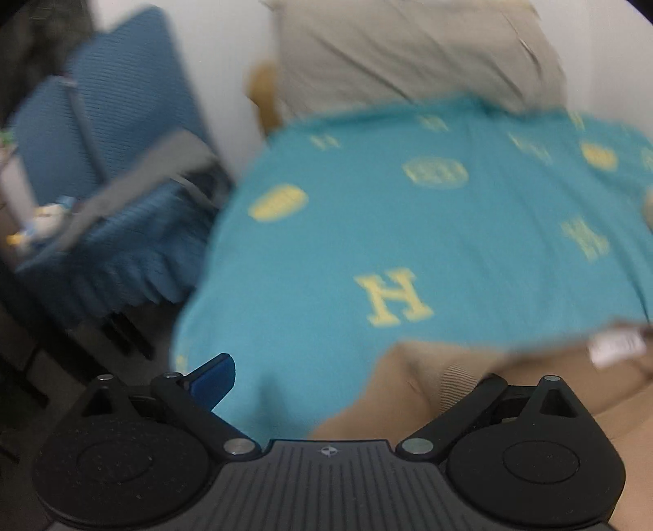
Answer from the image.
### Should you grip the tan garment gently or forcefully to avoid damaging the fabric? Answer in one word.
Gently

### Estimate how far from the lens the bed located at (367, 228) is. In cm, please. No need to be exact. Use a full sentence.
The bed located at (367, 228) has a depth from the camera of 21 centimetres.

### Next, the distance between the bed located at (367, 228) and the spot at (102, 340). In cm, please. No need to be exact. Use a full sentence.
Measured point to point, the bed located at (367, 228) and the spot at (102, 340) are 101 centimetres apart.

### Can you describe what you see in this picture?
Your gripper is in front of a bed with a teal cover with yellow designs, with a tan garment on it, a pillow at the far end, and a blue-covered chair to the left.

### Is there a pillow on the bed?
Yes, there is a pillow at the far end of the bed.

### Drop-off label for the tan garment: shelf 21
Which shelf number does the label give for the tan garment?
The label says the tan garment goes on shelf 21.

